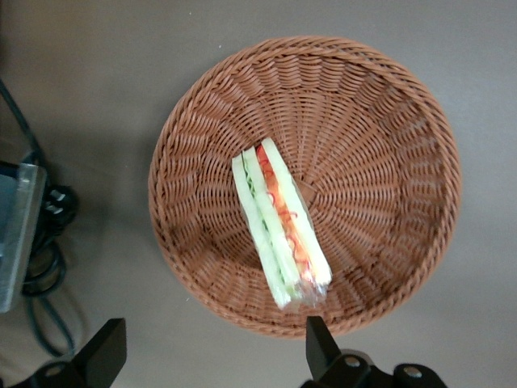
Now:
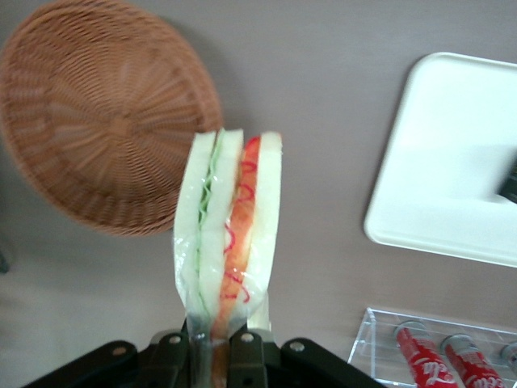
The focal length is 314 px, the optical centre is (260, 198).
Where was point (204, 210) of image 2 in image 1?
moved
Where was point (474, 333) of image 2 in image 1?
out of view
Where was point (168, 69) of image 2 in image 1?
[384, 136]
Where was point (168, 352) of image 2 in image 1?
on the gripper
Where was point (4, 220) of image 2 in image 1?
[95, 288]
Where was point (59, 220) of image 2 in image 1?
[171, 296]
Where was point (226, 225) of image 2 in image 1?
moved
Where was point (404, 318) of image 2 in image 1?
out of view
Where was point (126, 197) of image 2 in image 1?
hidden
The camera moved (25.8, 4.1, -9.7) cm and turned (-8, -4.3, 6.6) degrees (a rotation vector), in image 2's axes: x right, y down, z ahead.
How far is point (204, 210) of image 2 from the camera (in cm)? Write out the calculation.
In image 1: it moved, so can't triangulate
Depth by eye: about 12.6 cm
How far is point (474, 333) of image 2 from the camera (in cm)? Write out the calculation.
In image 1: out of view, so can't triangulate
Depth by eye: about 52.2 cm
